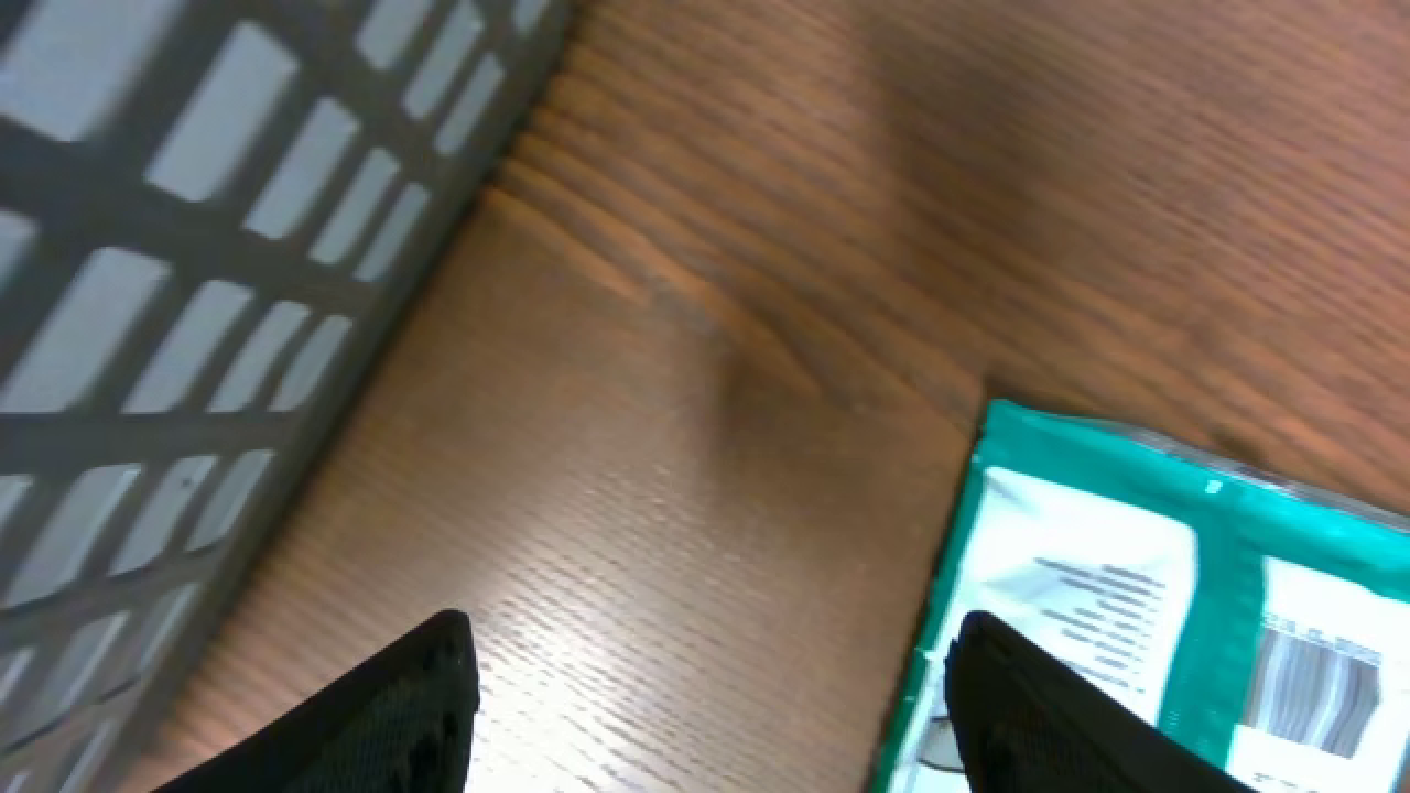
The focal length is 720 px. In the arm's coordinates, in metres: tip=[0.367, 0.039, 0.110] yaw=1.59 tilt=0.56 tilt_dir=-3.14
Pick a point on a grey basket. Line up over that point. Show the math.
Grey basket: pixel (252, 142)
Where the gripper would land: (703, 552)
Offset right in the picture ≈ -0.072 m
Offset up in the picture ≈ 0.074 m
Picture right, in the arm's axes = (cos(yaw), sin(yaw)) = (cos(1.59), sin(1.59)) = (-0.019, 1.000)
Picture up, in the arm's axes = (-sin(yaw), cos(yaw)) = (-1.000, -0.019)
Move = offset right · picture right + offset up · picture up = -0.072 · (-0.019, 1.000) + 0.074 · (-1.000, -0.019) = (-0.073, -0.073) m
New position = tip + move = (0.367, 0.039) + (-0.073, -0.073) = (0.294, -0.034) m
Length of the move = √((-0.073)² + (-0.073)²) = 0.103 m
Lined up before moving (within 0.02 m)? 0.103 ≥ 0.02, so no
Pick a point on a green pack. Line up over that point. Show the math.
Green pack: pixel (1201, 580)
Where the gripper would land: (703, 552)
Offset right in the picture ≈ 0.138 m
Offset up in the picture ≈ -0.006 m
Picture right, in the arm's axes = (cos(yaw), sin(yaw)) = (cos(1.59), sin(1.59)) = (-0.019, 1.000)
Picture up, in the arm's axes = (-sin(yaw), cos(yaw)) = (-1.000, -0.019)
Move = offset right · picture right + offset up · picture up = 0.138 · (-0.019, 1.000) + (-0.006) · (-1.000, -0.019) = (0.003, 0.138) m
New position = tip + move = (0.367, 0.039) + (0.003, 0.138) = (0.370, 0.177) m
Length of the move = √(0.003² + 0.138²) = 0.138 m
Lined up before moving (within 0.02 m)? 0.138 ≥ 0.02, so no
